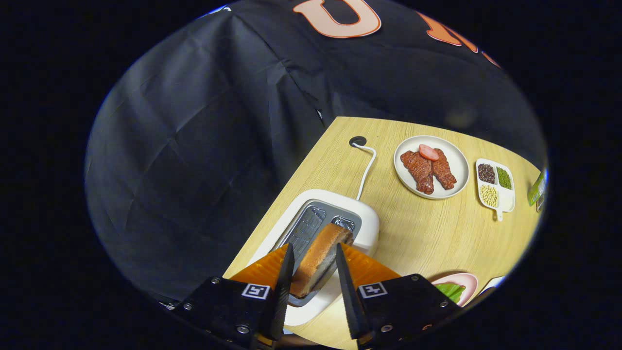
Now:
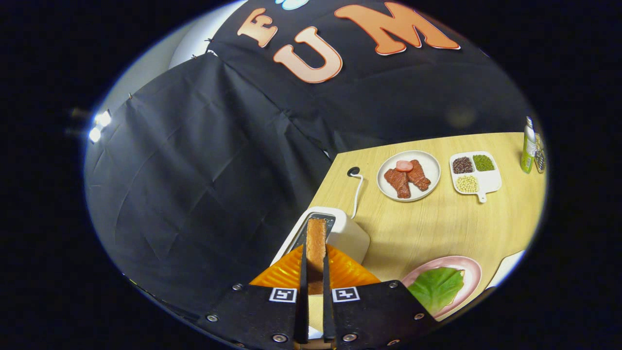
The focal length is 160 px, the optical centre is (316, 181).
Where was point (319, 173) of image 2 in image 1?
[307, 133]
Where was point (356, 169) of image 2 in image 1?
[362, 139]
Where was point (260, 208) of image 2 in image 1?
[229, 169]
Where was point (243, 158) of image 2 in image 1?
[219, 107]
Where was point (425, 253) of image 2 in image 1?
[438, 264]
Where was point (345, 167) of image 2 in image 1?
[346, 134]
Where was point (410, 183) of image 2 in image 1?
[434, 177]
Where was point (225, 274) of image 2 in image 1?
[186, 250]
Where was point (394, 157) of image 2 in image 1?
[416, 139]
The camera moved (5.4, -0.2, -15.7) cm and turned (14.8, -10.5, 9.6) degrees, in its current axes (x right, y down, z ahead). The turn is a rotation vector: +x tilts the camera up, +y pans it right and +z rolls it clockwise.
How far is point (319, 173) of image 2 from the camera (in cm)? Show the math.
Same point in image 1: (307, 133)
Lens distortion: too large to triangulate
Estimated depth ≈ 108.2 cm
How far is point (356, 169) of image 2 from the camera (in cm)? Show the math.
Same point in image 1: (362, 139)
Lens distortion: too large to triangulate
Estimated depth ≈ 62.6 cm
